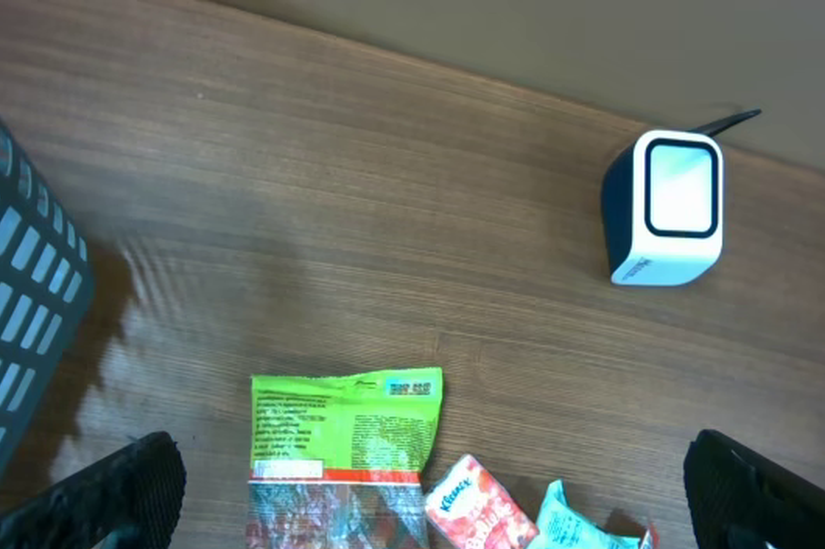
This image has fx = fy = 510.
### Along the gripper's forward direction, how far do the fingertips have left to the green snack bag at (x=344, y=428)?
Along the gripper's pointing direction, the green snack bag lies ahead of the fingertips by 0.209 meters.

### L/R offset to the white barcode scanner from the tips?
Compared with the fingertips, the white barcode scanner sits off to the side by 0.192 meters right.

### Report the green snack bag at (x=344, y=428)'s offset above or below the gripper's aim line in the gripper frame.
The up/down offset of the green snack bag at (x=344, y=428) from the tool axis, in the gripper frame, is 0.183 meters down.

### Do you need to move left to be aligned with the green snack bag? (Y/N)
Y

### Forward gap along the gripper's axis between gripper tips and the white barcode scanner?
Ignoring sideways offset, the white barcode scanner is ahead of the fingertips along the approach axis by 0.351 meters.

